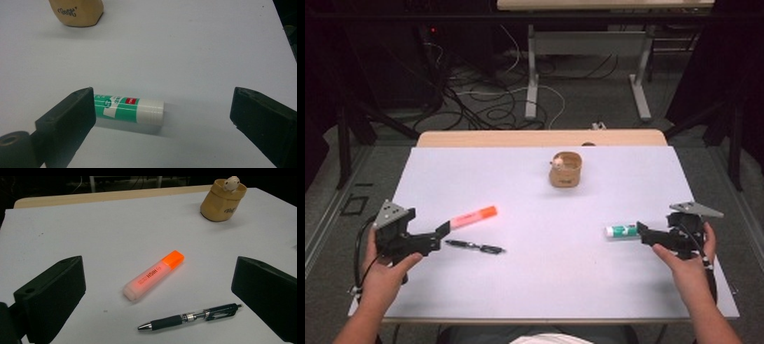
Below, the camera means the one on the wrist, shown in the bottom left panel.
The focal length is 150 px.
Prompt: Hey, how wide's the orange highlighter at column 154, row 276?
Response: 2.4 cm, roughly.

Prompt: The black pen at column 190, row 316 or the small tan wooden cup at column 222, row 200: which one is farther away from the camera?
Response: The small tan wooden cup is the more distant one.

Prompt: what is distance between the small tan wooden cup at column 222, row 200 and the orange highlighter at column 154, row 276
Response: I'd say 25.4 cm.

